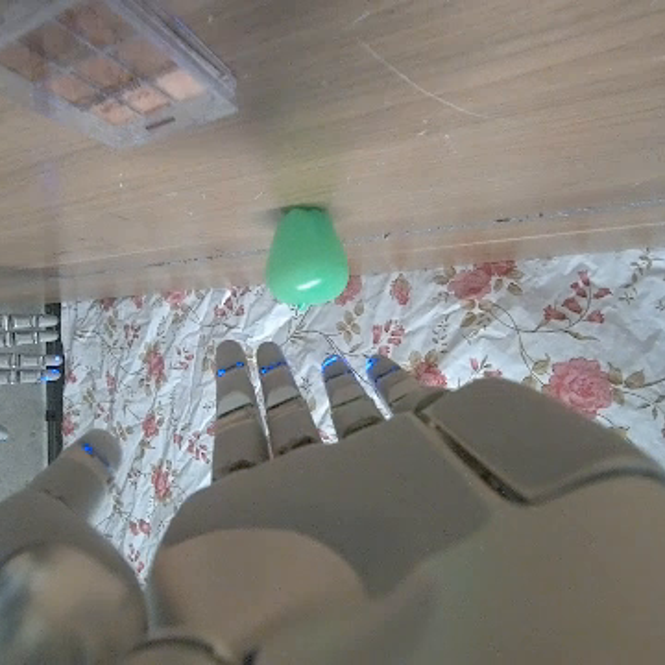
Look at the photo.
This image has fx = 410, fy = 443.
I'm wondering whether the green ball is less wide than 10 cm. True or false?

True

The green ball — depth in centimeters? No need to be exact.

33 cm from the camera.

